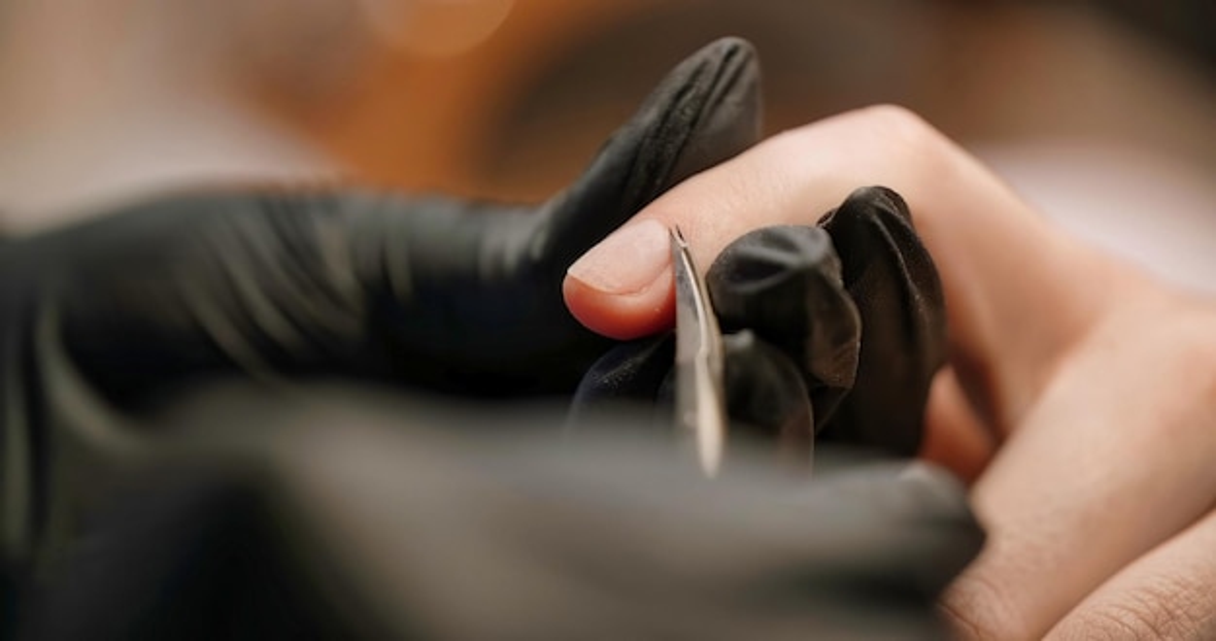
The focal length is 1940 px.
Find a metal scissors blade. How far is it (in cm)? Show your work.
Location: (698, 362)
Edge pixels: (678, 228), (711, 474)
Size in pixels = √((711 − 678)² + (474 − 228)²) = 248 px
Real size ≈ 3.2 cm
Distance from the camera = focal length × real size / size in pixels = 1940 × 3.2 / 248 = 25.0 cm
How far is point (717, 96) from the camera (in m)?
0.305
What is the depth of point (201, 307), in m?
0.375
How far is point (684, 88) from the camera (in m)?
0.305
